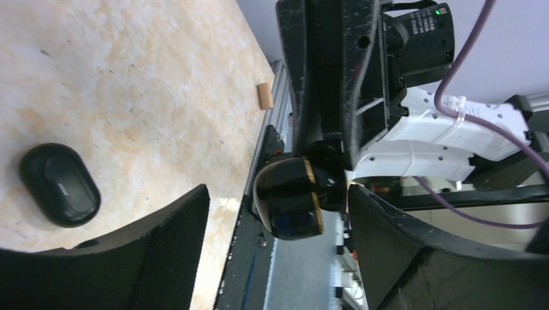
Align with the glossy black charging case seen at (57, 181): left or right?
left
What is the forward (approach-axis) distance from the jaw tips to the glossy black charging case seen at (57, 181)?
about 3.2 centimetres
